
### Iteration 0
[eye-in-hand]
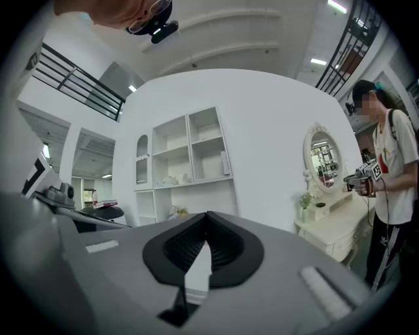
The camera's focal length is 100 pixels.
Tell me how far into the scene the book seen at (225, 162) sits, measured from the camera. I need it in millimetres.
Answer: 767mm
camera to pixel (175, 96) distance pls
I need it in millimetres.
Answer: 1309mm
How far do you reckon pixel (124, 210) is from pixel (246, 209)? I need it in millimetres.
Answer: 1842mm
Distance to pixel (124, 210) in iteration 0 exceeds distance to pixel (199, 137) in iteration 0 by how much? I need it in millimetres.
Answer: 176mm

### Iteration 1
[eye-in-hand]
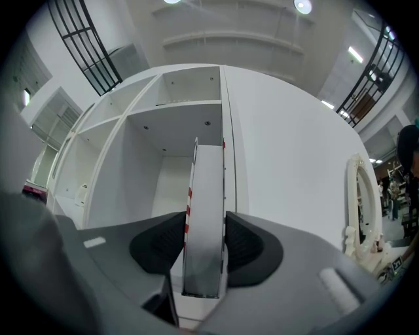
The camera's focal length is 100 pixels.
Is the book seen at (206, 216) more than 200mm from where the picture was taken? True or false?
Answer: false
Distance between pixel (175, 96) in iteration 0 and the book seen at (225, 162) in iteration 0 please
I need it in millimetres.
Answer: 1345mm
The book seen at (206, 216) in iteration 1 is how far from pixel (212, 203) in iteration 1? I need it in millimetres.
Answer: 18mm
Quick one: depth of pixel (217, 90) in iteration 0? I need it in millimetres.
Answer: 1142mm
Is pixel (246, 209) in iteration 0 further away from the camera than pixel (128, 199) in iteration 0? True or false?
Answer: false
